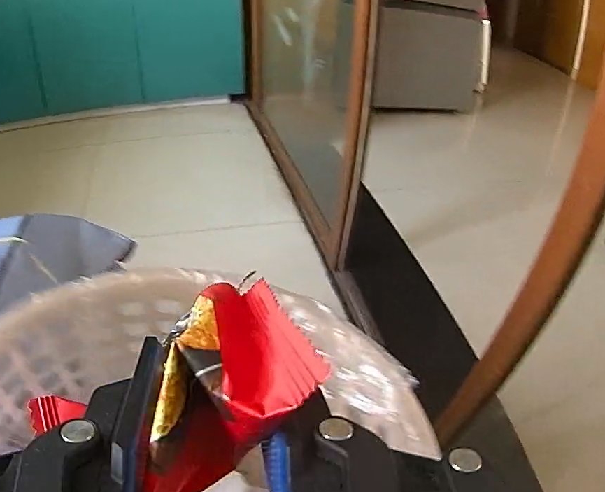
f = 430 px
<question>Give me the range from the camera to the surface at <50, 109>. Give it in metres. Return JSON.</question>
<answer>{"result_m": 1.50}</answer>
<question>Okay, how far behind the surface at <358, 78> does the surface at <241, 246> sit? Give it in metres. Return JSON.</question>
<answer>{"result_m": 0.35}</answer>
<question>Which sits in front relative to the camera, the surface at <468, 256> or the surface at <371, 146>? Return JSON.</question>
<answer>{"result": "surface at <468, 256>"}</answer>
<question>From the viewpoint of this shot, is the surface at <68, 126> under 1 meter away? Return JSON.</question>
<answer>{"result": false}</answer>
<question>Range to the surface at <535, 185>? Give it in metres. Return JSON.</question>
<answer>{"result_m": 1.53}</answer>
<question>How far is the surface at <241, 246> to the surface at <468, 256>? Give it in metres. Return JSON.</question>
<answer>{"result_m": 0.61}</answer>
